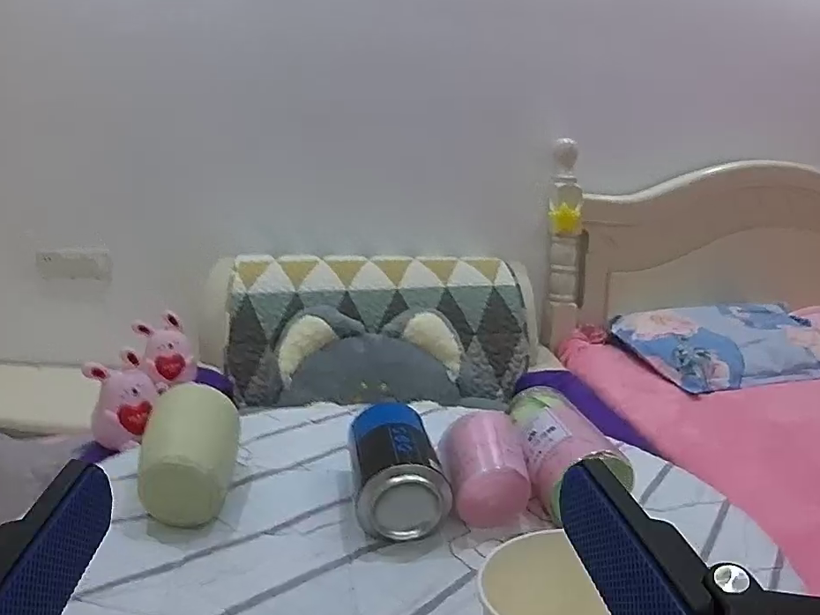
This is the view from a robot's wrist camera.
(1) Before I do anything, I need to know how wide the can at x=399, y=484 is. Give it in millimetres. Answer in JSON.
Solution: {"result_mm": 58}
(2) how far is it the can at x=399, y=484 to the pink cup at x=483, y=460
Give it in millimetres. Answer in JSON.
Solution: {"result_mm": 62}
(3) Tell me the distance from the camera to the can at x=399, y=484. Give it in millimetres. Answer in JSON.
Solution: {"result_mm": 334}
